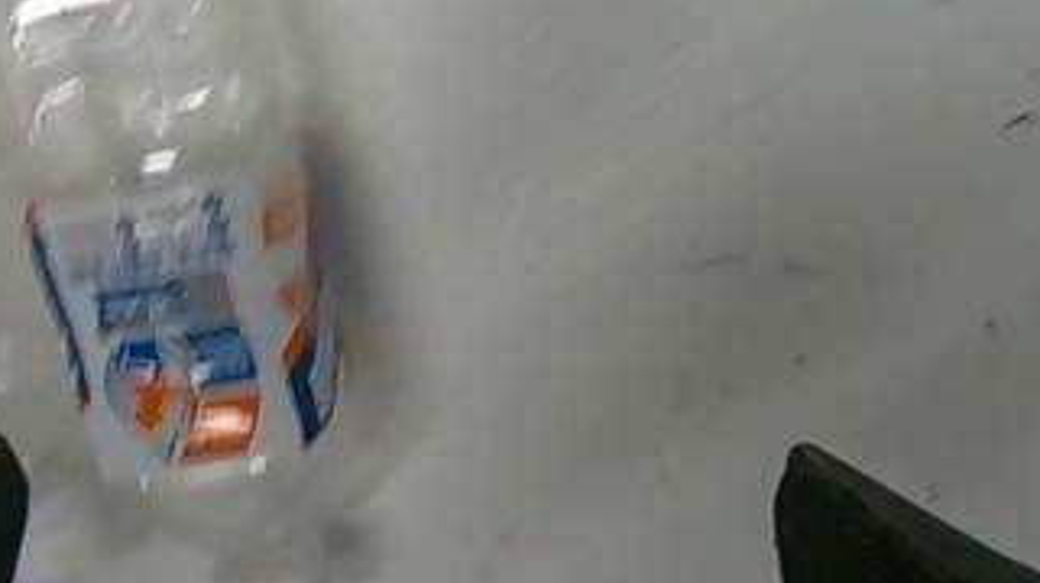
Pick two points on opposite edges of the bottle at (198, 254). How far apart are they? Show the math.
Physical span ≈ 6.4 cm
Opposite edges: (47, 295), (310, 225)
Apparent span = √((310 - 47)² + (295 - 225)²) = 272 px
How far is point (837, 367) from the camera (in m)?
0.350
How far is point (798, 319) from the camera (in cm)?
34.7
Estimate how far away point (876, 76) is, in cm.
32.5
